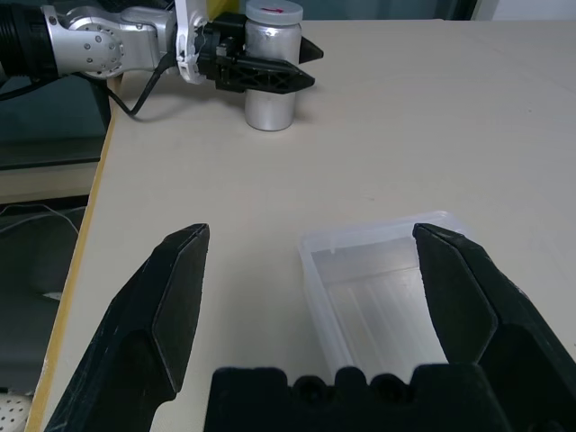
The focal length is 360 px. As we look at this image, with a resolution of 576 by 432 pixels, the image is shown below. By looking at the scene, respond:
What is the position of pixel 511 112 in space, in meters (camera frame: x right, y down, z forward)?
(0.282, -0.126, 0.425)

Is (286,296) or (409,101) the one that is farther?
(409,101)

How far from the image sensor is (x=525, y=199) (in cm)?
30.0

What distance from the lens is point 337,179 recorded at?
0.310 metres

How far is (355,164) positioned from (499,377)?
0.266 meters

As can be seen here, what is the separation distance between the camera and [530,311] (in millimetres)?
77

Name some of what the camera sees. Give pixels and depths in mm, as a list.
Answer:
- bottle (266,106): 341 mm
- box (387,279): 228 mm

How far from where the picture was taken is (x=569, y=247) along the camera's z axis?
0.843ft

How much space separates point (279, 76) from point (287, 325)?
0.704ft

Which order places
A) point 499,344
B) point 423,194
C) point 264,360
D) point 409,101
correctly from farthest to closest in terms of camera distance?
point 409,101 → point 423,194 → point 264,360 → point 499,344

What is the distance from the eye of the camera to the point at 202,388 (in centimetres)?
17.5

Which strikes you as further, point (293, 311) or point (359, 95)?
point (359, 95)

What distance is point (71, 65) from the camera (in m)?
0.304

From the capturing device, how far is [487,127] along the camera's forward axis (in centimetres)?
39.4

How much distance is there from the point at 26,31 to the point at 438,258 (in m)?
0.345

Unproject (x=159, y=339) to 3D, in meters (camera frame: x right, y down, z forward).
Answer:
(-0.025, 0.026, 0.074)

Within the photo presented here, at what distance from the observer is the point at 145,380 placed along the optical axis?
73 mm

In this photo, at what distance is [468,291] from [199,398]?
0.141 m
